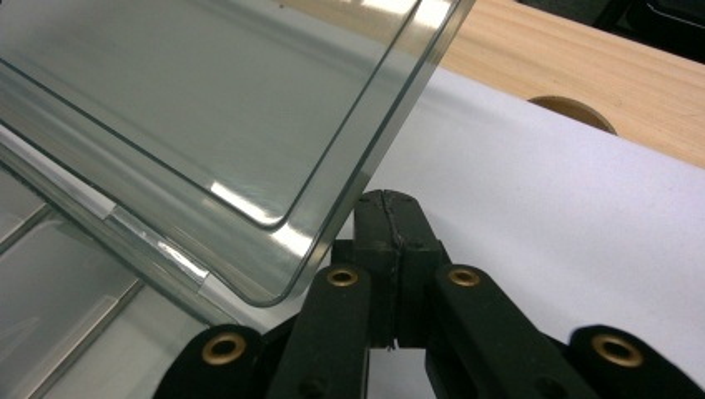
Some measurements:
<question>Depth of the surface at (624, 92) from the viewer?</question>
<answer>roughly 18.1 cm</answer>
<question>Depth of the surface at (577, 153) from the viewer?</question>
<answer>roughly 13.4 cm</answer>
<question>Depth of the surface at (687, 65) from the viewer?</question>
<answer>roughly 18.8 cm</answer>
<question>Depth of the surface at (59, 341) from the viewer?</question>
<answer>roughly 9.7 cm</answer>
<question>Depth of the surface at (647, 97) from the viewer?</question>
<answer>roughly 17.9 cm</answer>
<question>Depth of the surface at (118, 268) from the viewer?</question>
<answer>roughly 10.2 cm</answer>
